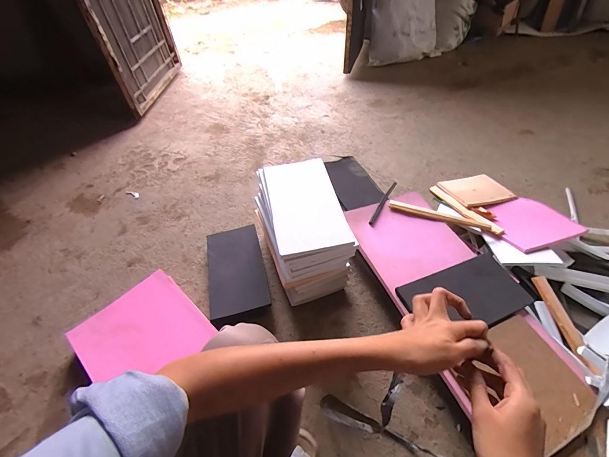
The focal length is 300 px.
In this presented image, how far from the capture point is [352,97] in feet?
5.164

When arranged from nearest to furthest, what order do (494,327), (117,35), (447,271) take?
(494,327) < (447,271) < (117,35)

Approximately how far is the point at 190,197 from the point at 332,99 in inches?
36.77

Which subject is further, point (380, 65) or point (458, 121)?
point (380, 65)

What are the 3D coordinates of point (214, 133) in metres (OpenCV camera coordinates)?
(-0.416, -0.441, 1.373)

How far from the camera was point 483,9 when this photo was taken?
1890 mm

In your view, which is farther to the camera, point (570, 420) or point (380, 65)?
point (380, 65)

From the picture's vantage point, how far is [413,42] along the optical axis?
1.751 meters

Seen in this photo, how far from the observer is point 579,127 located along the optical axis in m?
1.268

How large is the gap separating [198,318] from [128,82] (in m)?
1.185

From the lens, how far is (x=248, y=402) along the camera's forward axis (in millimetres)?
309

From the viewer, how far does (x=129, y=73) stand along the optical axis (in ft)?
4.525

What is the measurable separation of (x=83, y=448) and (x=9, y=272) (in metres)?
1.013

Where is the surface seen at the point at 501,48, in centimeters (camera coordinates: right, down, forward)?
(127.2, -116.4, 190.8)

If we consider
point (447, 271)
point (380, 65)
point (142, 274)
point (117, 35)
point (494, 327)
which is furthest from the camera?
point (380, 65)

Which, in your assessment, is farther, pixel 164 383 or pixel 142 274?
pixel 142 274

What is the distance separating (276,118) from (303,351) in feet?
4.375

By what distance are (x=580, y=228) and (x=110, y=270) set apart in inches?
52.97

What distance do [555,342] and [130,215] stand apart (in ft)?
4.157

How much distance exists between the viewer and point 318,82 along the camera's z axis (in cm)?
169.0

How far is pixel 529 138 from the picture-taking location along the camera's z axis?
1.230 m

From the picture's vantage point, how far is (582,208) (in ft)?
3.199

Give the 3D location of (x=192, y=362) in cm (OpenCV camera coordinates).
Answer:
(-11.2, 13.4, 29.4)
